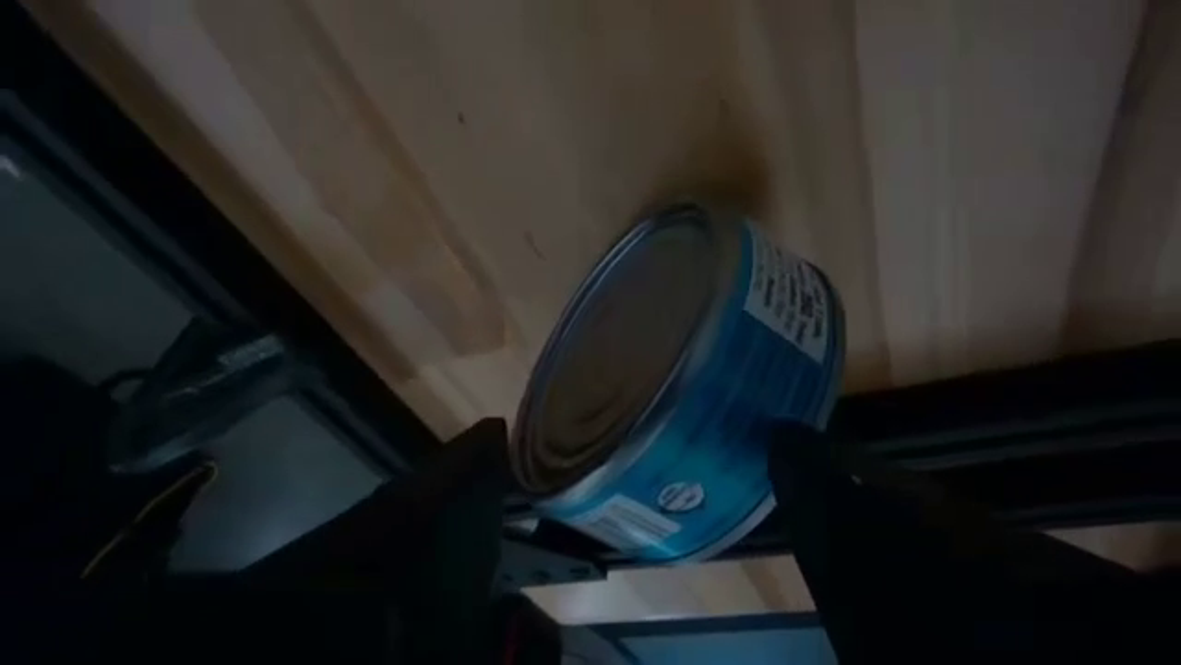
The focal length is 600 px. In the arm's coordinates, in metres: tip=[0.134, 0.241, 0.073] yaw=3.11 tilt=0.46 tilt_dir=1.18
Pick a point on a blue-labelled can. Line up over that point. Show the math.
Blue-labelled can: at (678, 383)
Where the gripper would land: (649, 443)
Offset right in the image ~ 0.004 m
Offset up in the image ~ 0.014 m
Image right, in the arm's axes = (cos(yaw), sin(yaw)) = (cos(3.11), sin(3.11)) = (-1.000, 0.032)
Image up, in the arm's axes = (-sin(yaw), cos(yaw)) = (-0.032, -1.000)
Move = offset right * image right + offset up * image up = 0.004 * (-1.000, 0.032) + 0.014 * (-0.032, -1.000) = (-0.004, -0.014) m
Goal = tip + move = (0.134, 0.241) + (-0.004, -0.014) = (0.130, 0.227) m
Distance to move = sqrt((-0.004)**2 + (-0.014)**2) = 0.015 m
Already lined up (within 0.02 m)? 0.015 < 0.02, so yes
